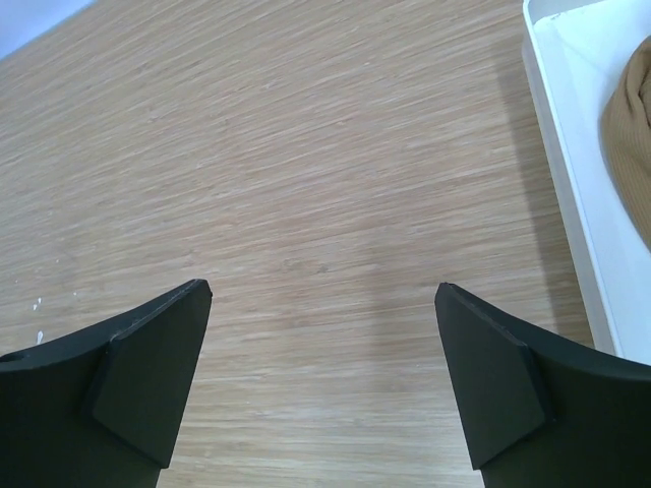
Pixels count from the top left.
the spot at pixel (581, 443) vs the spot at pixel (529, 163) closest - The spot at pixel (581, 443)
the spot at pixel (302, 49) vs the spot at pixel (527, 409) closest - The spot at pixel (527, 409)
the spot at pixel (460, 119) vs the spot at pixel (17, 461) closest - The spot at pixel (17, 461)
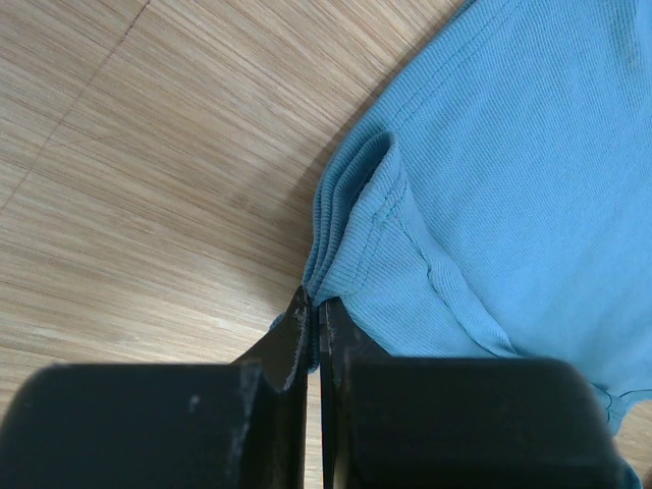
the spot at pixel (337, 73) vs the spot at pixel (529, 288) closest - The spot at pixel (337, 73)
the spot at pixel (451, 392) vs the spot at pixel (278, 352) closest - The spot at pixel (451, 392)
